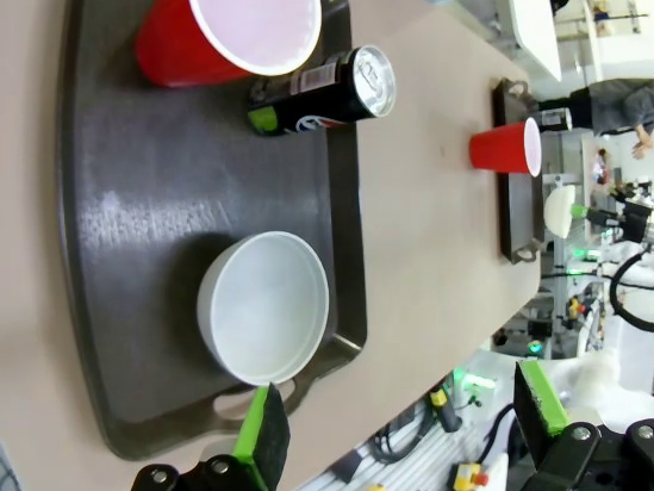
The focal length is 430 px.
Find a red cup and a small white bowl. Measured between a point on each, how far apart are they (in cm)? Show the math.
Red cup: pixel (509, 149), depth ~ 68.1 cm
Small white bowl: pixel (263, 293), depth ~ 34.5 cm
Difference across the image ~ 35.2 cm
Depth difference = 68.1 - 34.5 = 33.6 cm
Distance = sqrt(difference across the image**2 + depth difference**2) = sqrt(35.2**2 + 33.6**2) = 48.7 cm
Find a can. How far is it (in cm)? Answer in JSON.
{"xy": [353, 87], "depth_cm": 29.2}
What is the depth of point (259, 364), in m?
0.309
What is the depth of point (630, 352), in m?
2.381
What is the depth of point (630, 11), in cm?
351.8
